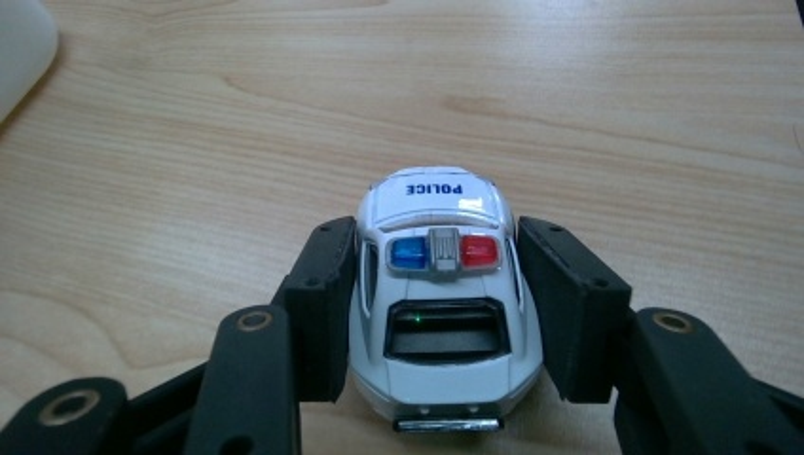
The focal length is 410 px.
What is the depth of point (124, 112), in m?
0.165
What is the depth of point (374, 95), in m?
0.153
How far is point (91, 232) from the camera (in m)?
0.141
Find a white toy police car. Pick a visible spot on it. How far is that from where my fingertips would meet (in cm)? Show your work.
Where the fingertips would meet: pixel (433, 251), depth ~ 11.2 cm
White toy police car: pixel (444, 336), depth ~ 7.2 cm
Forward = object depth - fingertip depth = 7.2 - 11.2 = -4.0 cm
Right of the fingertips ~ -0.1 cm
Down from the fingertips ~ 1.3 cm
Distance = sqrt(forward**2 + right**2 + down**2) = sqrt((-4.0)**2 + (-0.1)**2 + 1.3**2) = 4.2 cm
